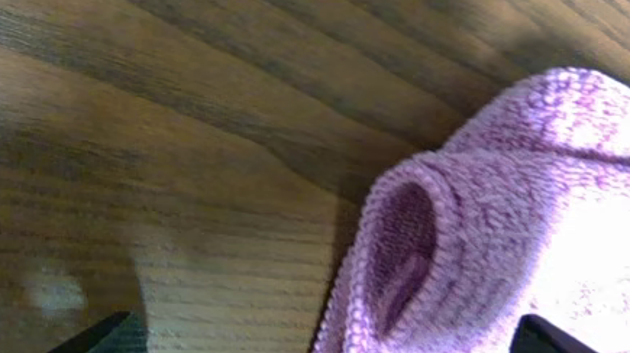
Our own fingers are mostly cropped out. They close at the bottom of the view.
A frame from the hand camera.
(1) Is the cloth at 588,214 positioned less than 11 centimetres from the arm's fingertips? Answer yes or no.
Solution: yes
